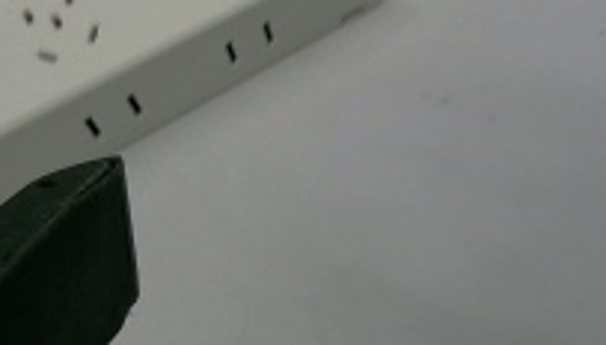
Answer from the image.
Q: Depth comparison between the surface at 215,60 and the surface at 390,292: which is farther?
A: The surface at 215,60
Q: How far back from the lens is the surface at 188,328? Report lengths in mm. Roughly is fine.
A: Approximately 154 mm
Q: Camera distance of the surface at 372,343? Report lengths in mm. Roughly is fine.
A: Approximately 141 mm
